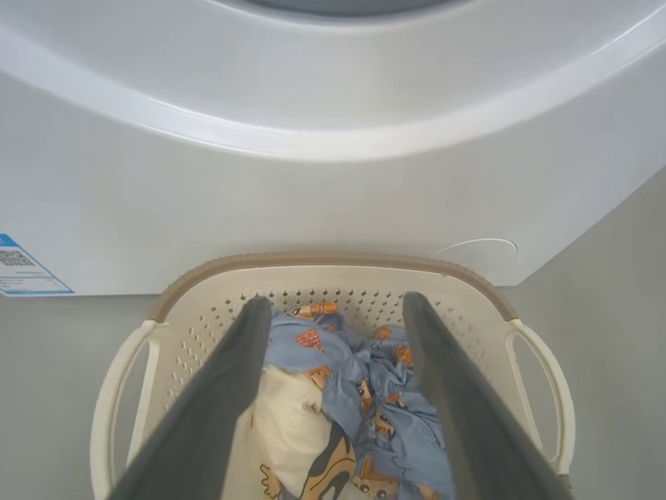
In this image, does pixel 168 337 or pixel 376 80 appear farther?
pixel 168 337

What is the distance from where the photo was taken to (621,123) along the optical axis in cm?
22.4

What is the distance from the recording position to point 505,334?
28.1cm

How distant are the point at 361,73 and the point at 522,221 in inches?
8.24

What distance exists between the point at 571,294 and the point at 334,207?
41.1cm

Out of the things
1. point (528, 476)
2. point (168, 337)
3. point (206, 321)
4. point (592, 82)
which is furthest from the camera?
point (206, 321)

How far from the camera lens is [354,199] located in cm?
26.8

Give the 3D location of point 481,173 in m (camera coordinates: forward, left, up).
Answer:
(0.255, -0.113, 0.058)

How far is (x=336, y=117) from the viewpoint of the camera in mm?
225

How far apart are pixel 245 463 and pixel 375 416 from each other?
12.7cm

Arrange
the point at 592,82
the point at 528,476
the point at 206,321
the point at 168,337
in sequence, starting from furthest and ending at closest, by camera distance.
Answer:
the point at 206,321, the point at 168,337, the point at 592,82, the point at 528,476

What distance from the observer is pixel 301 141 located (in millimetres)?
230

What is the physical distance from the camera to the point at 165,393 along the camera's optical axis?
25.0 cm

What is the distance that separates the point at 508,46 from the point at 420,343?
199 mm

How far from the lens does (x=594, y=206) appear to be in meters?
0.30

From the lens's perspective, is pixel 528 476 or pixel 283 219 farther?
pixel 283 219

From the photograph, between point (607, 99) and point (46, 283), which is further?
point (46, 283)

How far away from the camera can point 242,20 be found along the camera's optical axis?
0.18 metres

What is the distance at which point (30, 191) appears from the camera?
0.23 metres

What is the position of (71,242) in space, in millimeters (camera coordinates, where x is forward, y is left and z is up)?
(286, 216, 6)

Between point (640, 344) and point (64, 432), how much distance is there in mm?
699

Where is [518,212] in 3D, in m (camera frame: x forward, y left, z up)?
(0.301, -0.168, 0.034)

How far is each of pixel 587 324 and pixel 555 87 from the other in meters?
0.38
